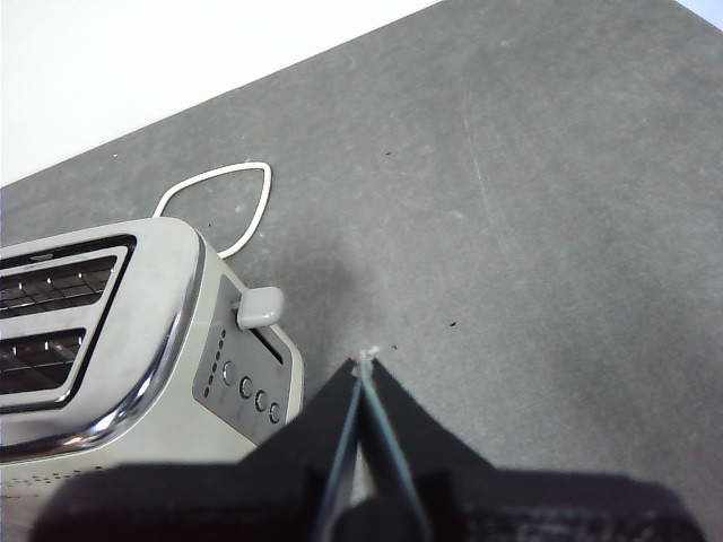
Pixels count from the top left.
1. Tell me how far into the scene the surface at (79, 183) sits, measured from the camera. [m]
Looks like 0.740 m.
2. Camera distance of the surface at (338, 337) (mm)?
Roughly 449 mm.
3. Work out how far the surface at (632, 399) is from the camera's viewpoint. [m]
The camera is 0.346 m from the surface at (632, 399).
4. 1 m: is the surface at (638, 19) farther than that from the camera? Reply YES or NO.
NO.
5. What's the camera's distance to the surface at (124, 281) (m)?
0.294 m, roughly.
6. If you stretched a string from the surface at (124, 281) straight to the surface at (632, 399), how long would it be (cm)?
It comes to 33.2 cm.
